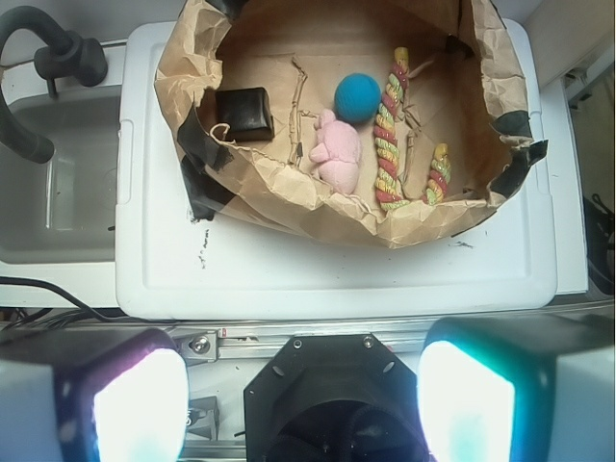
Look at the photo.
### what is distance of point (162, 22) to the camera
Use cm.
approximately 31.7cm

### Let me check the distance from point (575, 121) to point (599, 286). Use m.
approximately 0.169m

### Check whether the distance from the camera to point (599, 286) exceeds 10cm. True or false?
true

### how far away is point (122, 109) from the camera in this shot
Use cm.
approximately 31.1cm

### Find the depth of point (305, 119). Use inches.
approximately 12.0in

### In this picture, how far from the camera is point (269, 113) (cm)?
approximately 29.2cm

